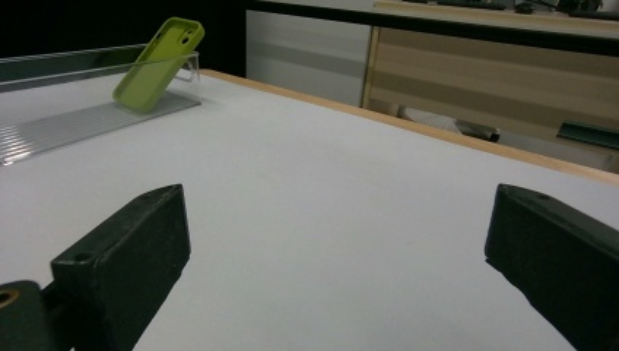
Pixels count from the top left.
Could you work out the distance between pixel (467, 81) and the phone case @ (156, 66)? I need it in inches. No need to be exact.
49 inches

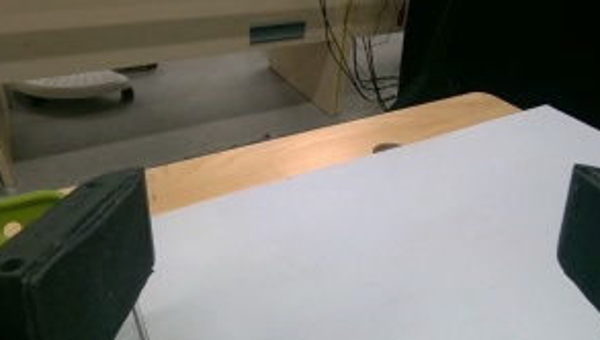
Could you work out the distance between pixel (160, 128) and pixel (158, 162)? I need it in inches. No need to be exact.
9 inches

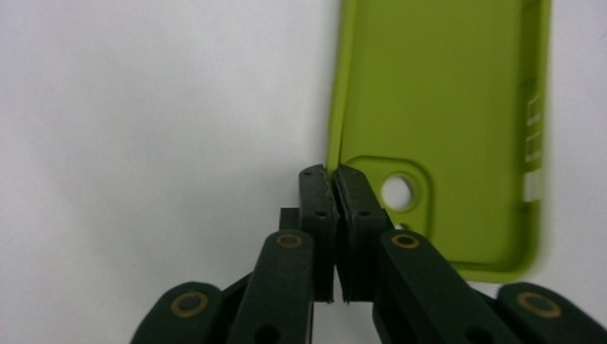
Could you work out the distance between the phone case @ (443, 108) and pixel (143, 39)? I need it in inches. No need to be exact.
4 inches

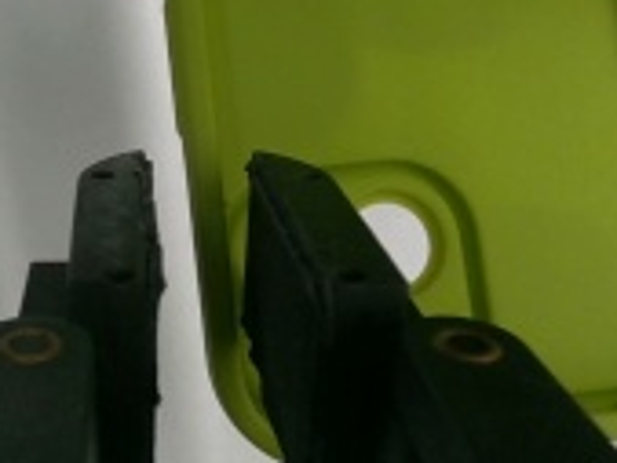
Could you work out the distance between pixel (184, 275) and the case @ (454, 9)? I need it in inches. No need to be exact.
4 inches

